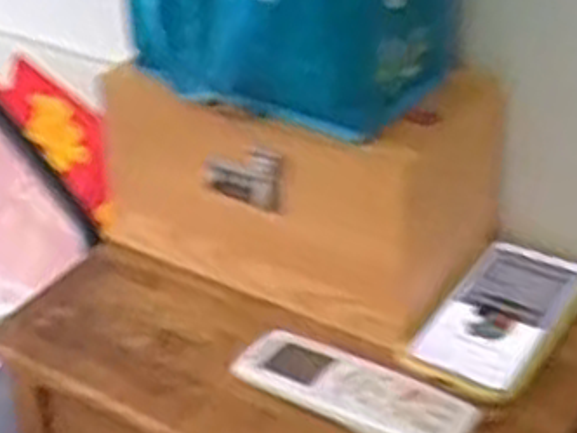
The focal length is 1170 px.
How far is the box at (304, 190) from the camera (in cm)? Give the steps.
Endpoints: (109, 212), (500, 210)
Real size ≈ 29.7 cm
Apparent size = sqrt((500 - 109)^2 + (212 - 210)^2) = 391 px
Distance from the camera = focal length * real size / apparent size = 1170 * 29.7 / 391 = 88.9 cm
